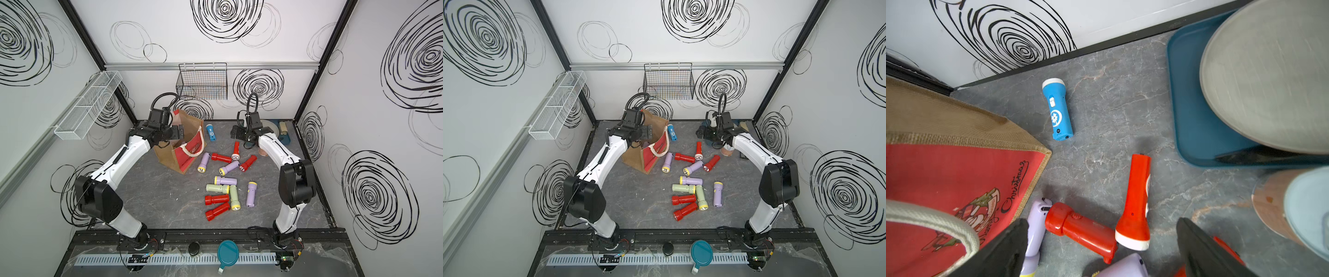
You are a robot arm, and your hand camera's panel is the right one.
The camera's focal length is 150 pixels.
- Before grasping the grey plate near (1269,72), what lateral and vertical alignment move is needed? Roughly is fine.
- Right 22cm, then up 7cm.
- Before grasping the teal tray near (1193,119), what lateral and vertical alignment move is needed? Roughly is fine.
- Right 14cm, then up 1cm.
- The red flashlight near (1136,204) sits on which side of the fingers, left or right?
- Right.
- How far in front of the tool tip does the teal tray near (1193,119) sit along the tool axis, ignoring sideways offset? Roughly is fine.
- About 16cm.
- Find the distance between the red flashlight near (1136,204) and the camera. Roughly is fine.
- About 21cm.
